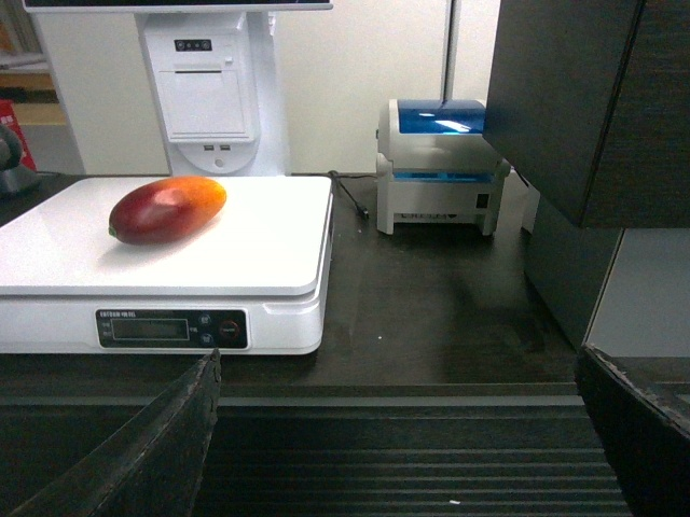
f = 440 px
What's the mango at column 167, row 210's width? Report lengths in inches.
2.4 in

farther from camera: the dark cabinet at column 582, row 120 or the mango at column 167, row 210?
the mango

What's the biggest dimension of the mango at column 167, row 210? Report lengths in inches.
4.3 in

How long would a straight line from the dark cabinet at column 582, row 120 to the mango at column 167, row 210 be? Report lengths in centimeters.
34.6 cm

